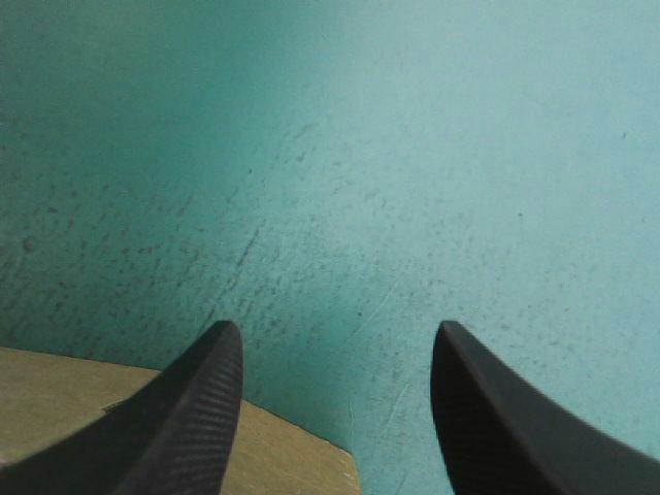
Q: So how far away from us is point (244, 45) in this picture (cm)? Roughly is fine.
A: ~33 centimetres
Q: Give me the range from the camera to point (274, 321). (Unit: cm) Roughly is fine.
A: ~30 centimetres
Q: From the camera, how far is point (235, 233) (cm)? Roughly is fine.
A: ~31 centimetres
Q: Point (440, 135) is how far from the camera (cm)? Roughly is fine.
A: ~33 centimetres
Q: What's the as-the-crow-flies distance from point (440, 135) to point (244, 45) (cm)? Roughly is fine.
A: ~14 centimetres
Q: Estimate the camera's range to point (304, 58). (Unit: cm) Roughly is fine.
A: ~33 centimetres
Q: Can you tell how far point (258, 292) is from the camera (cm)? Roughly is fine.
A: ~31 centimetres
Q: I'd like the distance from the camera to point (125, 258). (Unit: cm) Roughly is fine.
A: ~31 centimetres
